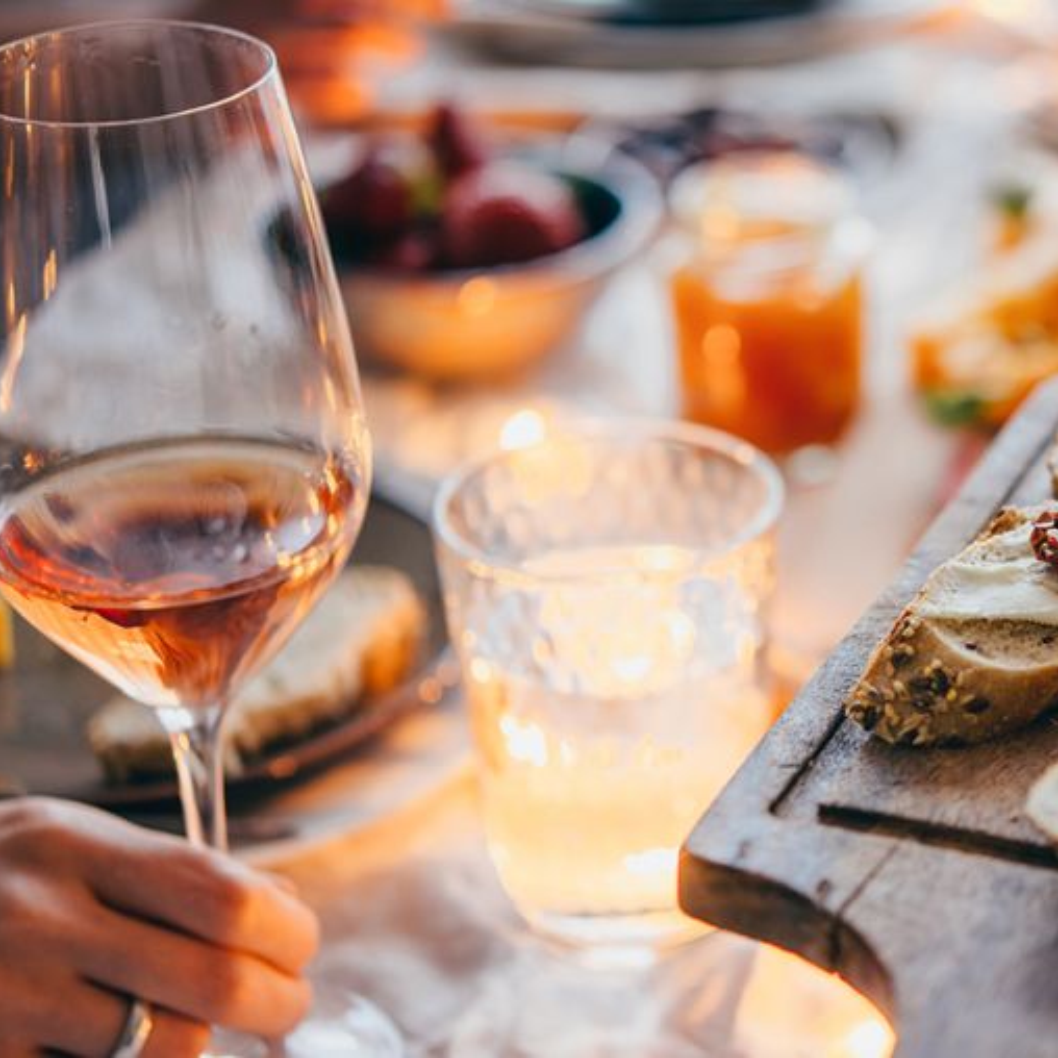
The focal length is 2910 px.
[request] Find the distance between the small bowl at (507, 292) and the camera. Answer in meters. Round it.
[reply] Around 0.88 meters.
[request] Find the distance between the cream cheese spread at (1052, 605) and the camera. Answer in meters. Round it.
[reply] Around 0.57 meters.
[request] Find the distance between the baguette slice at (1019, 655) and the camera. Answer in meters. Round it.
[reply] Around 0.56 meters.
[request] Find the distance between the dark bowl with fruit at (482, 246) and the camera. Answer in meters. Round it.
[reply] Around 0.90 meters.
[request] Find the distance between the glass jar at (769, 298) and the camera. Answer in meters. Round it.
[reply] Around 0.86 meters.
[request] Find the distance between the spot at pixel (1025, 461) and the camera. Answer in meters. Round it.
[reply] Around 0.63 meters.
